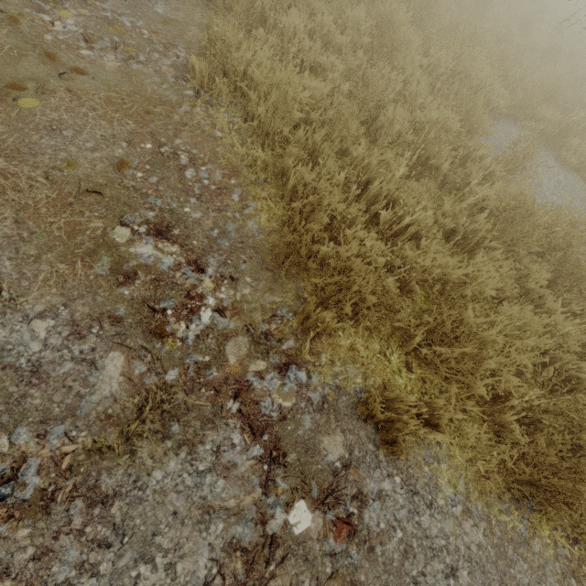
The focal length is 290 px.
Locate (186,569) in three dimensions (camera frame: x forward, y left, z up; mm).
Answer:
(1501, 546, -1414)

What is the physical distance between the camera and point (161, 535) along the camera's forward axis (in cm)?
152

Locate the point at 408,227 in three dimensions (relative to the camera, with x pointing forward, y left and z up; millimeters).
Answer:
(3066, -1212, 685)

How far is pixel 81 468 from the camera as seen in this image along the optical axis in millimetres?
1520

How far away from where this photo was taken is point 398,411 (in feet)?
6.79

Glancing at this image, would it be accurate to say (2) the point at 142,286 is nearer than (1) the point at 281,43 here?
Yes

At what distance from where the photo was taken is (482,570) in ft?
6.69

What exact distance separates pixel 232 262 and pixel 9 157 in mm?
1697

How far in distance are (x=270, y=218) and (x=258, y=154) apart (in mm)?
650

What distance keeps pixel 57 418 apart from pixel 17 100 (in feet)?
8.08

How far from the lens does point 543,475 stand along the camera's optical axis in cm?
230

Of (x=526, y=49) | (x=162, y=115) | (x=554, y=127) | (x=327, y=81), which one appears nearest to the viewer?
(x=162, y=115)

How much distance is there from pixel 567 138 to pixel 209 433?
29.9 ft

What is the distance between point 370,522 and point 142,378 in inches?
68.1

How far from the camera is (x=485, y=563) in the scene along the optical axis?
207 centimetres

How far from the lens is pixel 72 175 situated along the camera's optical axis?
2.19m

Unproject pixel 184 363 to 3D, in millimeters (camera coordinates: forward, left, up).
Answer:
(1913, 708, -463)

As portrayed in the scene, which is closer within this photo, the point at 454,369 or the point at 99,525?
the point at 99,525

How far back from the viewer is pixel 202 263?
7.44 feet

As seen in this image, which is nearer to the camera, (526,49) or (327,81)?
(327,81)

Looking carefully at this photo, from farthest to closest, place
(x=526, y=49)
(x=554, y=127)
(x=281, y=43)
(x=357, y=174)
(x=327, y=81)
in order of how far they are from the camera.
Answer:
(x=526, y=49), (x=554, y=127), (x=281, y=43), (x=327, y=81), (x=357, y=174)

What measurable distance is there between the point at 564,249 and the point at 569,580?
329 cm

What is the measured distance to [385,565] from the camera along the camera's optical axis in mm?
1836
